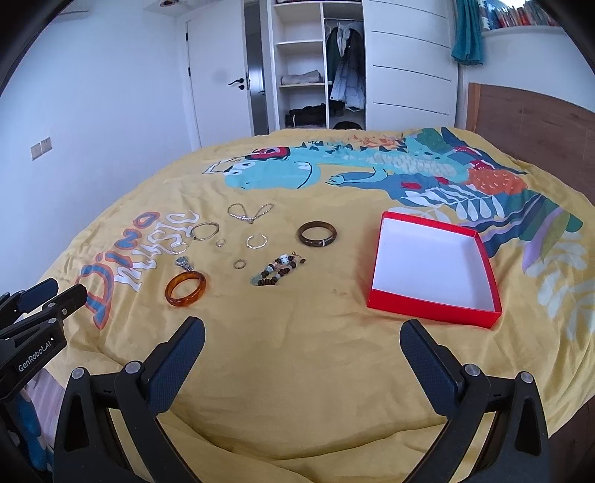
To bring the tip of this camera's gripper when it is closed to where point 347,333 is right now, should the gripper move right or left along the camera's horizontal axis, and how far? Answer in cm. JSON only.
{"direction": "right", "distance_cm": 5.4}

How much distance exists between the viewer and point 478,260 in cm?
32.7

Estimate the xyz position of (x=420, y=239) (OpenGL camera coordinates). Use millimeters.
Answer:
(229, 28, -406)

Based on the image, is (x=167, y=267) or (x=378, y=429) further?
(x=167, y=267)

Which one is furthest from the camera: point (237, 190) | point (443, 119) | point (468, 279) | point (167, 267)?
point (443, 119)

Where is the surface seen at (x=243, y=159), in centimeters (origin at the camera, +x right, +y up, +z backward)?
(-24.4, 38.9, -87.3)

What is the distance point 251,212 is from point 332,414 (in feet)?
1.46

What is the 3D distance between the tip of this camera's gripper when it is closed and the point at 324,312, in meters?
0.18

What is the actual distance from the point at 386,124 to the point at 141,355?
1.81 metres

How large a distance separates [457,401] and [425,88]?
1.89m

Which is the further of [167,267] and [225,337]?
[167,267]

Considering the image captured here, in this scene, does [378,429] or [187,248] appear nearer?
[378,429]

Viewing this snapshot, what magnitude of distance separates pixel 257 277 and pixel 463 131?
1218mm

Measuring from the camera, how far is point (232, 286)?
0.34 meters

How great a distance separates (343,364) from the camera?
236 millimetres

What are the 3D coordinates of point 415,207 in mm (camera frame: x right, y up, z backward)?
(269, 109, -493)

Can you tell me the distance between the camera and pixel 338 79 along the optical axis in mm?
1317

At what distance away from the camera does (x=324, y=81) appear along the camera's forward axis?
1352mm

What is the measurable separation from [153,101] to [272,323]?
2.34 meters

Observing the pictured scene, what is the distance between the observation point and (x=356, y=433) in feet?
0.58

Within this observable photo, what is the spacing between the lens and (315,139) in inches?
40.99

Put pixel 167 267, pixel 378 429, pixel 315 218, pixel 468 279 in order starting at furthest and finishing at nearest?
pixel 315 218, pixel 167 267, pixel 468 279, pixel 378 429

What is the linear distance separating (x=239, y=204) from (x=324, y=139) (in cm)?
70.5

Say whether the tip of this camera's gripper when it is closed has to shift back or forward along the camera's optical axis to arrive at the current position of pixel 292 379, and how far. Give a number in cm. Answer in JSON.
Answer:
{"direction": "forward", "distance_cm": 9.7}

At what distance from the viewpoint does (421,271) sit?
0.35 m

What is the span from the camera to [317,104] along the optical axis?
1669 mm

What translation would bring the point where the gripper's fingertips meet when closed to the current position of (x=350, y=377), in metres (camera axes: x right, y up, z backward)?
(0.051, -0.100, -0.095)
